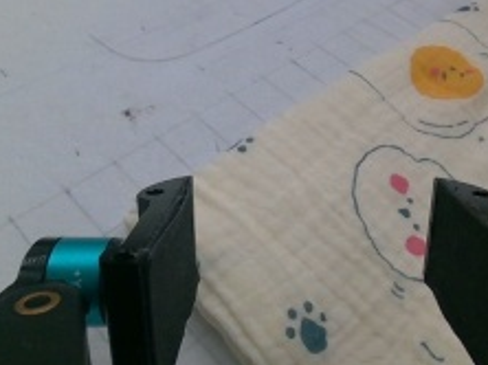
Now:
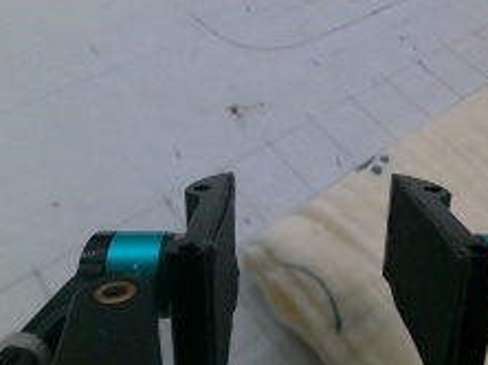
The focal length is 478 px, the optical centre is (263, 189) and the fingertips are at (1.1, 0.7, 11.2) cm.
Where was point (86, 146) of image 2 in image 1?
out of view
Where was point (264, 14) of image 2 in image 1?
[158, 31]
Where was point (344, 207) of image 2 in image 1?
[210, 180]
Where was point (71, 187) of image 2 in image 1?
out of view
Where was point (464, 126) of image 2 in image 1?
[320, 108]
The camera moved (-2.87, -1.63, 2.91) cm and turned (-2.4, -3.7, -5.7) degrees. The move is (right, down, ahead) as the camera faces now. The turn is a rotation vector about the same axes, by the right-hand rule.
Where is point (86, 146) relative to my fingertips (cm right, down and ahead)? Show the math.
Same point in image 1: out of view, so can't triangulate
Depth ≈ 14.8 cm
Right of the camera = (x − centre x) × depth ÷ focal length = (86 − 263) × 14.8 ÷ 478 = -5.5 cm
Down from the camera = (y − centre y) × depth ÷ focal length = (146 − 189) × 14.8 ÷ 478 = -1.3 cm
Offset = (right, down, depth) − fingertips = (-5.5, -1.3, 14.8) − (1.1, 0.7, 11.2) = (-6.6, -2.0, 3.6) cm
Between the fingers? no
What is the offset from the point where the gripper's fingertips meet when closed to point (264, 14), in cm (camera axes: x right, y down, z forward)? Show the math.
Same point in image 1: (158, 31)
Lens distortion: small
Without the rotation = (158, 31) rotated by (2.4, 3.7, 5.7) degrees = (206, 2)
Shift in x = 206 − 264 = -58 px
Pixels from centre = 206 − 263 = -57 px
Depth = (focal length × move right − pixels from centre × move ahead) ÷ shift = (478 × (-2.87) − (-57) × 2.91) ÷ (-58) = (-1371.86 − (-165.87)) ÷ (-58) = -1205.99 ÷ (-58) = 20.8 cm
Right of the camera = (x − centre x) × depth ÷ focal length = (264 − 263) × 20.8 ÷ 478 = 0.0 cm
Down from the camera = (y − centre y) × depth ÷ focal length = (14 − 189) × 20.8 ÷ 478 = -7.6 cm
Offset = (right, down, depth) − fingertips = (0.0, -7.6, 20.8) − (1.1, 0.7, 11.2) = (-1.1, -8.3, 9.6) cm
Between the fingers? no
